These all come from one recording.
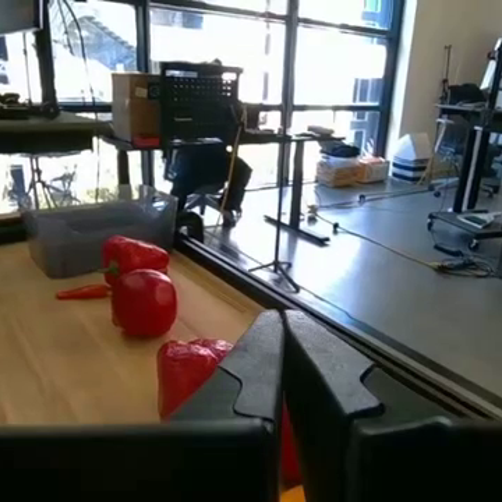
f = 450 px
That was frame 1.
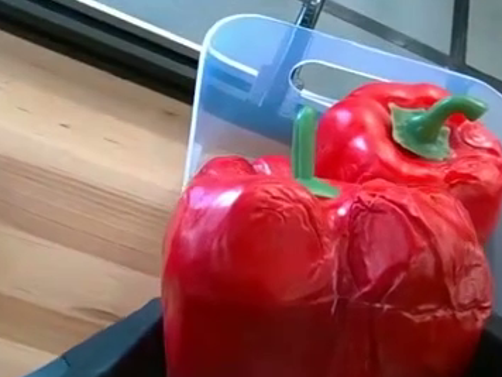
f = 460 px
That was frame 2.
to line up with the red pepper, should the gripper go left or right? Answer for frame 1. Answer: Left.
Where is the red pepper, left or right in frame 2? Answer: Right.
